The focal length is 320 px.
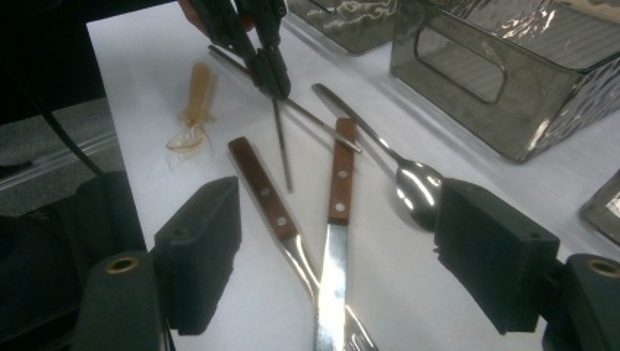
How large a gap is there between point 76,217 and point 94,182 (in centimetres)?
4.8

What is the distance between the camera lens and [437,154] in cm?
24.0

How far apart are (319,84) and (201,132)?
0.118m

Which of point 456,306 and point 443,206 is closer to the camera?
point 443,206

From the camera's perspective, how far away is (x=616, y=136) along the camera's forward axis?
0.780ft

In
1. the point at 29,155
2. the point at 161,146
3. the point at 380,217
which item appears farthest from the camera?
the point at 29,155

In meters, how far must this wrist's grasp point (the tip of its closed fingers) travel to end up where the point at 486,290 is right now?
0.053

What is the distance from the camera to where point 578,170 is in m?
0.221

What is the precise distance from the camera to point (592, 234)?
0.190 metres

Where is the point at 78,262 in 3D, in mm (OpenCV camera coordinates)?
(-188, 71, 256)

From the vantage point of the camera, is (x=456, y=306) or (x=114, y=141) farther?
(x=114, y=141)

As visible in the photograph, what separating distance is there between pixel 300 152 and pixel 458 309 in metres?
0.149

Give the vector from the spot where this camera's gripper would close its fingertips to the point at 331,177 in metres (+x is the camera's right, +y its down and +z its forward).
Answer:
(0.006, -0.005, 0.112)

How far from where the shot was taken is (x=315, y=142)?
0.841 ft

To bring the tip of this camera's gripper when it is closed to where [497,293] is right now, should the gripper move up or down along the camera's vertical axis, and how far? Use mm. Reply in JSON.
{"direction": "down", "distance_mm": 22}

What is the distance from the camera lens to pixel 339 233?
0.660 ft

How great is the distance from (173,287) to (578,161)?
27.5cm

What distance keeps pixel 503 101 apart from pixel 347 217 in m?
0.130

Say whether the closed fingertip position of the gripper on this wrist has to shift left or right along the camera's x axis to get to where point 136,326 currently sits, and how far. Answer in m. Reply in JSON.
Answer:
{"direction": "left", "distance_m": 0.036}

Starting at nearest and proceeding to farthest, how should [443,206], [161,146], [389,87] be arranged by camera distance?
[443,206] < [161,146] < [389,87]

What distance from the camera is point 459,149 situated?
9.50 inches

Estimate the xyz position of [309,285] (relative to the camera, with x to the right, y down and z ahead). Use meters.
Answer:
(0.000, 0.063, 0.181)

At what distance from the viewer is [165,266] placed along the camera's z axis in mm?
65

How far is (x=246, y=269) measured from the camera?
0.191 meters

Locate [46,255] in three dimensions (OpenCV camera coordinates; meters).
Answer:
(-0.212, 0.064, 0.254)

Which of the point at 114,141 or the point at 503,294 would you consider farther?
the point at 114,141

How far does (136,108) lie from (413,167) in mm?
256
